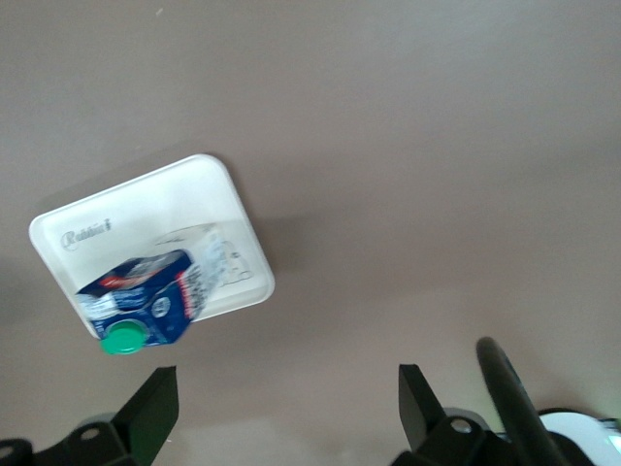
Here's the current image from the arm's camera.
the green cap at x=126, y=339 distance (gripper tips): 22.1 centimetres
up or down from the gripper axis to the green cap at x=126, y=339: down
